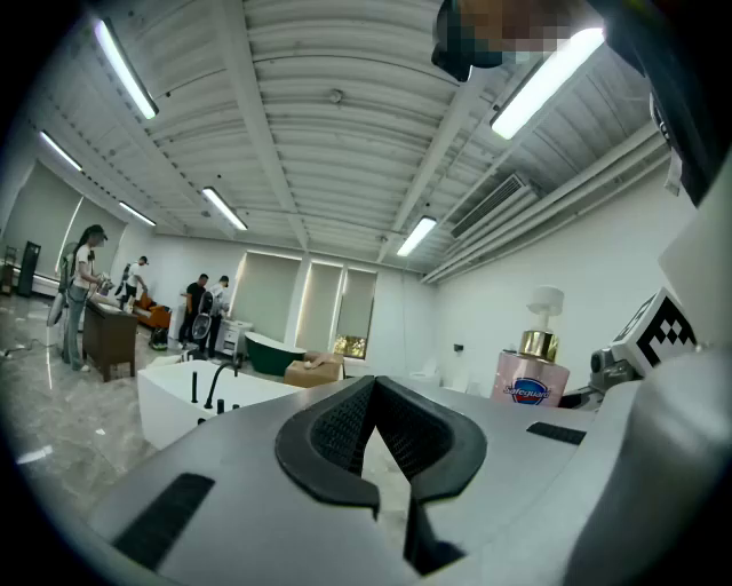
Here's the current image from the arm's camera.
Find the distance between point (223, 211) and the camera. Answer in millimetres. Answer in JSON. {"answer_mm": 2076}
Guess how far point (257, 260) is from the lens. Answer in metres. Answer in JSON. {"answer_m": 3.770}
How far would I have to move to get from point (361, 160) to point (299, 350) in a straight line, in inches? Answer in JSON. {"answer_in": 124.5}
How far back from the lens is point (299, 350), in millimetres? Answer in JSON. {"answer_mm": 3040}
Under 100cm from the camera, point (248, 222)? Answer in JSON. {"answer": false}
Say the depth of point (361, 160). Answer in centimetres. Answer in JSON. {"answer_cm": 159.3}
